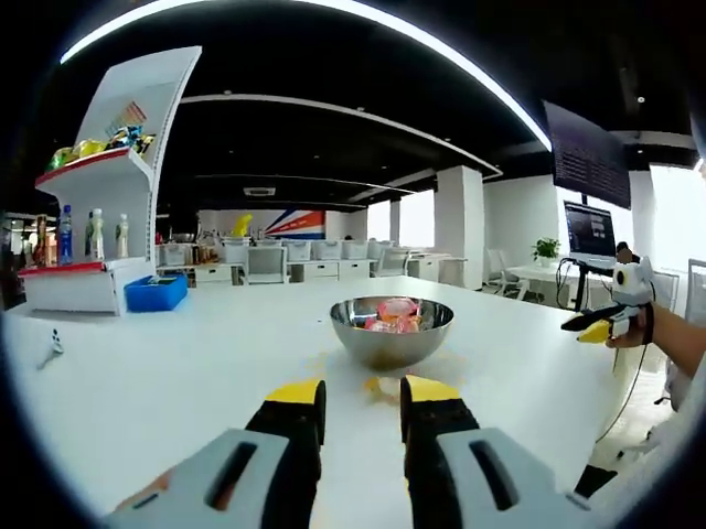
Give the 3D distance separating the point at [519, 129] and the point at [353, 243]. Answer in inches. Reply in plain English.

Between the point at [519, 129] and the point at [353, 243], the distance is 122.8 inches.

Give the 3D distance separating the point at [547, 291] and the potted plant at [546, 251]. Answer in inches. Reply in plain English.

Between the point at [547, 291] and the potted plant at [546, 251], the distance is 18.5 inches.

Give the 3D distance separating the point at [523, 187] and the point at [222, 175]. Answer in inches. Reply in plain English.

Between the point at [523, 187] and the point at [222, 175], the distance is 256.3 inches.

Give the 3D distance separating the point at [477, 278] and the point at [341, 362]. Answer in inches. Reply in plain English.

Between the point at [477, 278] and the point at [341, 362], the distance is 176.0 inches.

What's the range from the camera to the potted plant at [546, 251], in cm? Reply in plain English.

The range from the camera to the potted plant at [546, 251] is 210.8 centimetres.

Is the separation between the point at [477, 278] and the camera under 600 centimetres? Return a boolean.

true

